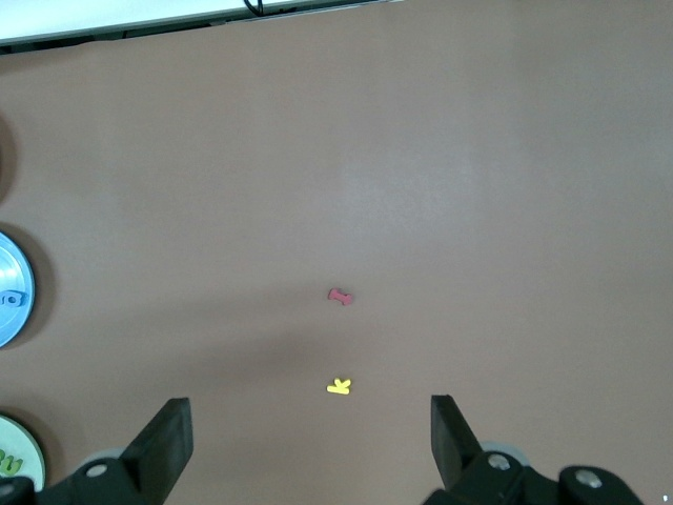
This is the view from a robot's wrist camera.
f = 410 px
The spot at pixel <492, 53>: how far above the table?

0.0 cm

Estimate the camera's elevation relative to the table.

60.6 cm

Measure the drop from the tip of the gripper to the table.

44.5 cm

